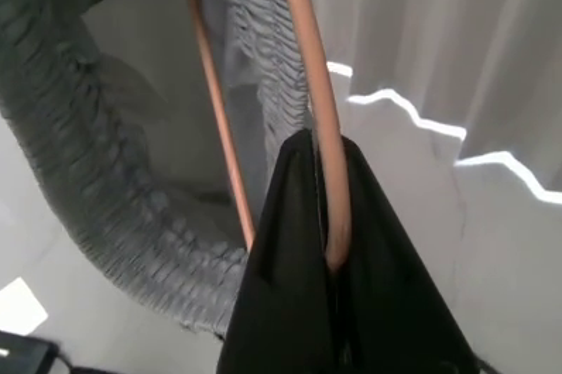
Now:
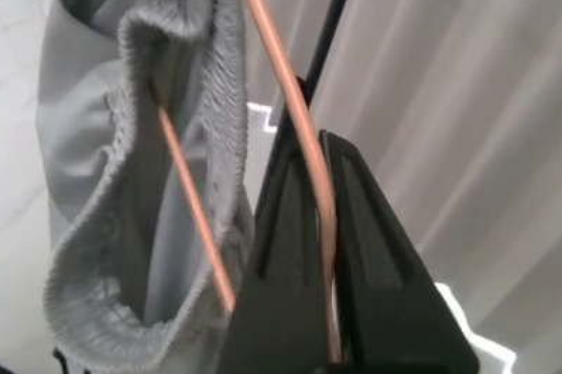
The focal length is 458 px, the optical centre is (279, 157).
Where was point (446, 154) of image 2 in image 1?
[470, 23]
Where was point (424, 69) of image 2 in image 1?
out of view
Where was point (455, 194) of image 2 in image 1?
[491, 63]
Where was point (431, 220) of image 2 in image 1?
[472, 99]
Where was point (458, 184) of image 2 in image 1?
[491, 52]
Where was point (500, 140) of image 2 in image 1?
out of view
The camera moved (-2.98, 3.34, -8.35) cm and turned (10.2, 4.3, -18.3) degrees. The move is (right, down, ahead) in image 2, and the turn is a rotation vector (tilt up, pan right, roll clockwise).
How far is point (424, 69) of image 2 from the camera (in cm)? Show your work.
In image 1: out of view, so can't triangulate
Depth by eye ≈ 129.3 cm
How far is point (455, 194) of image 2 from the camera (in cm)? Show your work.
In image 1: (491, 63)
Lens distortion: small
Without the rotation = (491, 63) rotated by (-10.2, -4.3, 18.3) degrees = (455, 209)
Parallax in y = 209 - 194 = 15 px
Pixels from centre = 209 - 157 = 52 px
Depth = (focal length × move down - pixels from centre × move ahead) / parallax = (458 × 3.34 - 52 × (-8.35)) / 15 = (1529.72 - (-434.2)) / 15 = 1963.92 / 15 = 130.9 cm
